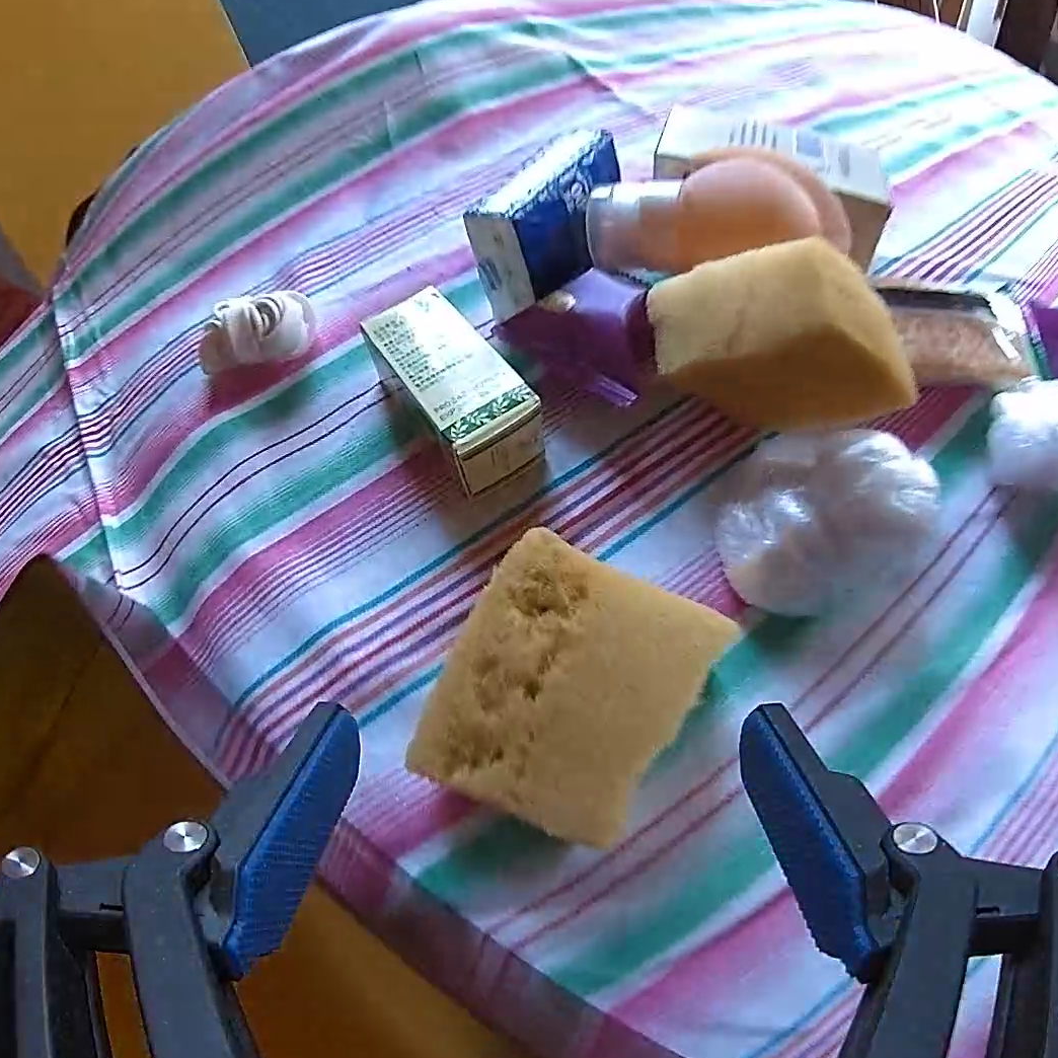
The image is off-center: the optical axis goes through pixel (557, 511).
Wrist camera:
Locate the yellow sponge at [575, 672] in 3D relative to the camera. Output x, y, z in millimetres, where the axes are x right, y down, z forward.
7, 32, 150

